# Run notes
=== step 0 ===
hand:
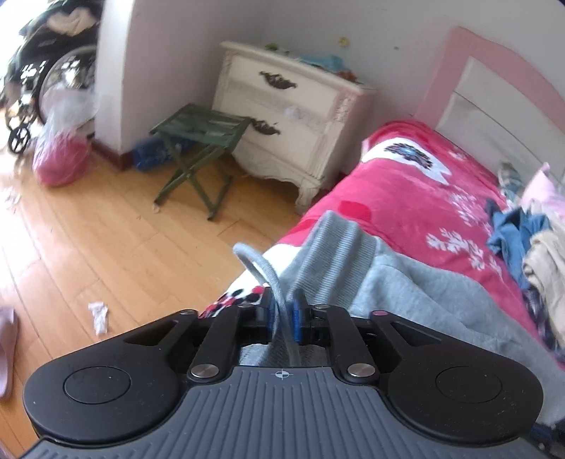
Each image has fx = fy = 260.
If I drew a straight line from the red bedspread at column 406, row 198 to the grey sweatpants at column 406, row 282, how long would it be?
22.5 centimetres
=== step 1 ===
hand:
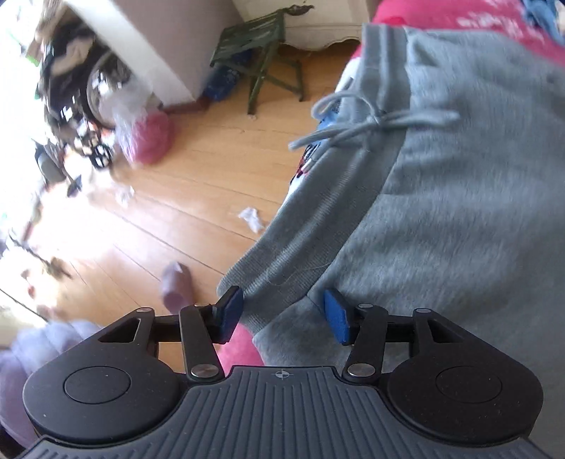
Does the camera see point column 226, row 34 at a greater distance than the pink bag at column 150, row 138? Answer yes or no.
no
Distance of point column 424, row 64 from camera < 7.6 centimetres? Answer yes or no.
no
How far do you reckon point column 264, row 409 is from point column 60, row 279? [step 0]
78.4 centimetres
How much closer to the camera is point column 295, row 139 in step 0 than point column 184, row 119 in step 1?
22.5 centimetres
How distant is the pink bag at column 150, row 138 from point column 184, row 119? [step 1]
19.6 centimetres
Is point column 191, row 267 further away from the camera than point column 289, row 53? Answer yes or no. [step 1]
no
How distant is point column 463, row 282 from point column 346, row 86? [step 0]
68.8 centimetres
